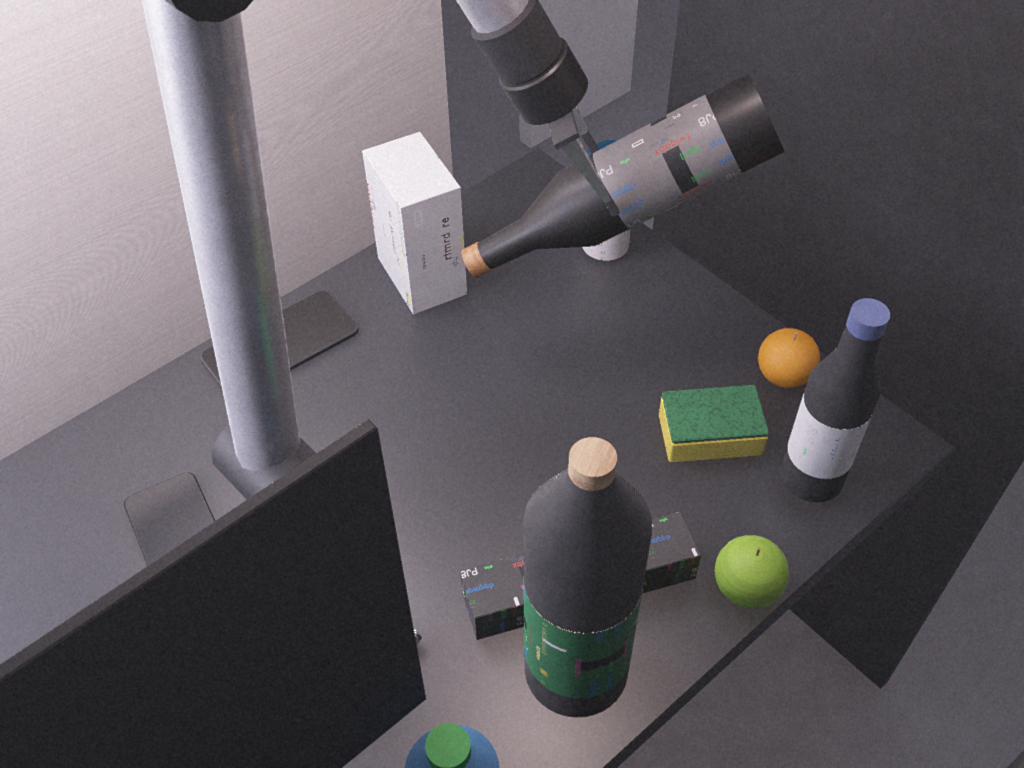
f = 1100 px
Distance of the sponge located at (713, 423) from the lens? A rough figure will do. Write numbers in words. Answer: one hundred five centimetres
Is the spot at pixel (258, 728) or the bottle located at (836, 408) the nearer one? Answer: the spot at pixel (258, 728)
Depth estimate for the spot at pixel (761, 414), please. A rough figure will do. Write numbers in words. Answer: one hundred five centimetres
Is the camera closer to the spot at pixel (734, 103) than to the spot at pixel (625, 621)? Answer: no
